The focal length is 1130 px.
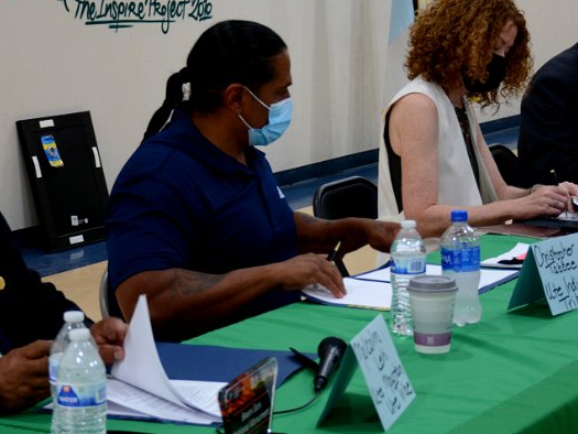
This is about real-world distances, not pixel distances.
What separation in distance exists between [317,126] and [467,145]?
3.76 m

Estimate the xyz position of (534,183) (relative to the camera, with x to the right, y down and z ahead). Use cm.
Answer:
(81, -11, 378)

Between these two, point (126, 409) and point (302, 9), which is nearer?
point (126, 409)

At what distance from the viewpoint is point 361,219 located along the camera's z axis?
8.75 ft

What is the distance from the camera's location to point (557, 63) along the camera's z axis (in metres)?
3.74

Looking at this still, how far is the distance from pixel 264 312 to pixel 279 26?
4.37m

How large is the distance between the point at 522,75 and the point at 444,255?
48.2 inches

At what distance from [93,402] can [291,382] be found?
18.3 inches

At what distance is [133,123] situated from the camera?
589cm

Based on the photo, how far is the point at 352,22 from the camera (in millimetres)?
7171

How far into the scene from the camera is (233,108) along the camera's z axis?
2.48 meters

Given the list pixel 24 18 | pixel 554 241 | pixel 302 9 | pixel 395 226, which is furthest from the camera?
pixel 302 9

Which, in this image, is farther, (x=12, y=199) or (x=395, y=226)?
(x=12, y=199)

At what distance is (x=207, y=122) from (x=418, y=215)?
71cm

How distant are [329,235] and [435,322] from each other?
30.9 inches

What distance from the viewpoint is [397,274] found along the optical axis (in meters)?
2.21

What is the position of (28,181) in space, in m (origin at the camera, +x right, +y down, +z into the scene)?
(-1.25, -0.17, 5.40)

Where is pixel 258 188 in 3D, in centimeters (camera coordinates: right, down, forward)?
(-7, -6, 258)

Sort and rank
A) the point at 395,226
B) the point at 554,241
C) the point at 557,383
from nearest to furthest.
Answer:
the point at 557,383 → the point at 554,241 → the point at 395,226

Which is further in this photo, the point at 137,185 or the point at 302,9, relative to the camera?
the point at 302,9

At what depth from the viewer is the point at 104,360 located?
1.77m

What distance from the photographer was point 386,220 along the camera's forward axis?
9.30 feet

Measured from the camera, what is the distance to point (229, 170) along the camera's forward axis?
2492 millimetres
